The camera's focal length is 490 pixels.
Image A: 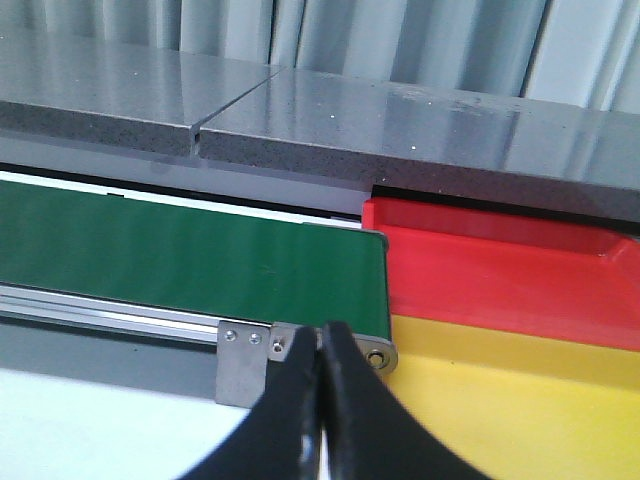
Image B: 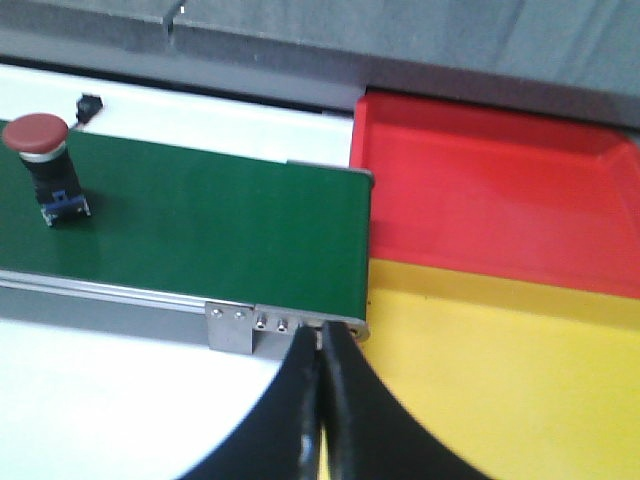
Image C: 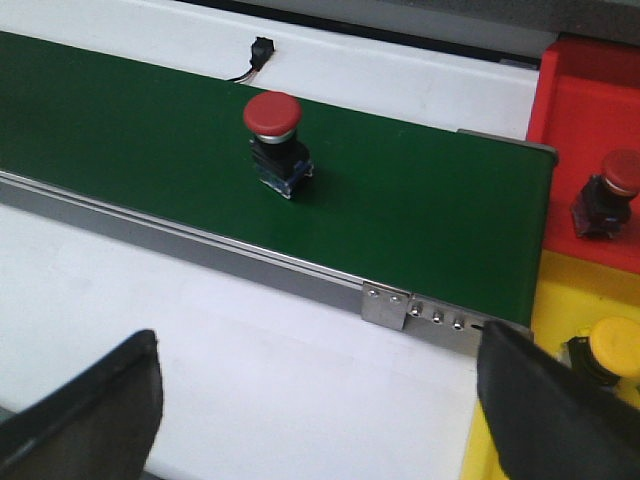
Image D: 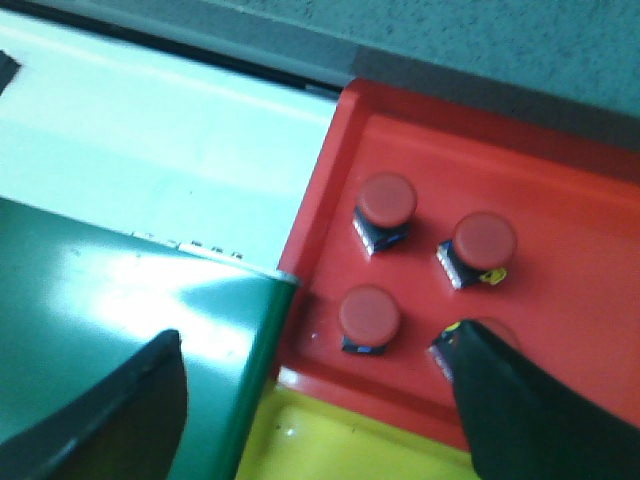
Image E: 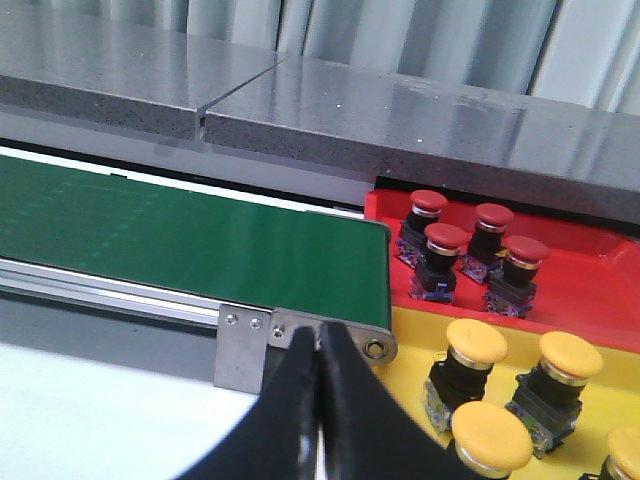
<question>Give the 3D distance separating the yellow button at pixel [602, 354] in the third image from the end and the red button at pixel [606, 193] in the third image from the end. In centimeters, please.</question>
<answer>The real-world distance between the yellow button at pixel [602, 354] in the third image from the end and the red button at pixel [606, 193] in the third image from the end is approximately 13.4 cm.</answer>
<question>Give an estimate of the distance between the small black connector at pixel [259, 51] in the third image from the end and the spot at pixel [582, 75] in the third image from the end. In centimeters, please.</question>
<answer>The distance separating the small black connector at pixel [259, 51] in the third image from the end and the spot at pixel [582, 75] in the third image from the end is roughly 34.3 cm.</answer>
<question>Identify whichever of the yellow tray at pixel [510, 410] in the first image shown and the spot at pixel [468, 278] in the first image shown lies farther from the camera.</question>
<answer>For the yellow tray at pixel [510, 410] in the first image shown versus the spot at pixel [468, 278] in the first image shown, the deeper object is the spot at pixel [468, 278] in the first image shown.</answer>
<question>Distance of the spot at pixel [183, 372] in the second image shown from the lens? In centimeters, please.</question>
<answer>Measured from the camera, the spot at pixel [183, 372] in the second image shown is 36.9 cm away.</answer>
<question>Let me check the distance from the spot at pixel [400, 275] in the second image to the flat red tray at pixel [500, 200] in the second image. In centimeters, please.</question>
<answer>A string stretched from the spot at pixel [400, 275] in the second image to the flat red tray at pixel [500, 200] in the second image would measure 17.3 cm.</answer>
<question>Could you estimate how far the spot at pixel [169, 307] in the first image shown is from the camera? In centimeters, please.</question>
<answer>The spot at pixel [169, 307] in the first image shown is at a depth of 31.0 cm.</answer>
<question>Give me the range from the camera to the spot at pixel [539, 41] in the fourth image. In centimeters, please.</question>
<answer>The camera sees the spot at pixel [539, 41] in the fourth image at a depth of 32.3 cm.</answer>
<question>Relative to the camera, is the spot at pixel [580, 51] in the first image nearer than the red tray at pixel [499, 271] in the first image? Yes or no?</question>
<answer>No.</answer>
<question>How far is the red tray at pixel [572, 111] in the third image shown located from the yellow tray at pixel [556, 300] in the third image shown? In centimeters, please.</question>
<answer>Going straight from the red tray at pixel [572, 111] in the third image shown to the yellow tray at pixel [556, 300] in the third image shown covers 20.7 cm.</answer>
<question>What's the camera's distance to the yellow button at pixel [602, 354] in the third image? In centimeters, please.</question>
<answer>The distance between the camera and the yellow button at pixel [602, 354] in the third image comes out to 29.6 cm.</answer>
